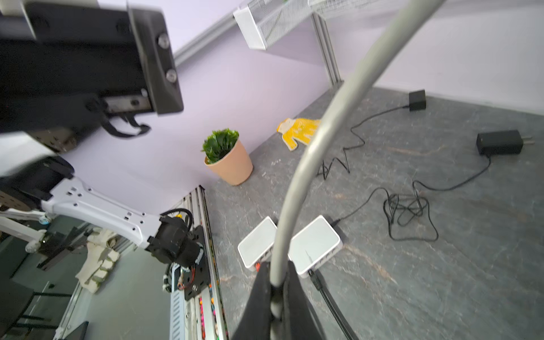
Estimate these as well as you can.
The camera is separated from point (433, 55) by 475 millimetres.
Point (268, 246) appears at a camera distance of 425 millimetres.
Point (121, 31) lies at roughly 131 millimetres from the camera.
The estimated distance from point (268, 246) to point (199, 57) is 586 millimetres.
From the camera's viewpoint, the closer of point (122, 81) and point (294, 186) is point (294, 186).
Between point (199, 57) and point (123, 101), the one lying at greater depth is point (199, 57).
Point (123, 101) and point (121, 31) sit about 44 millimetres from each other.
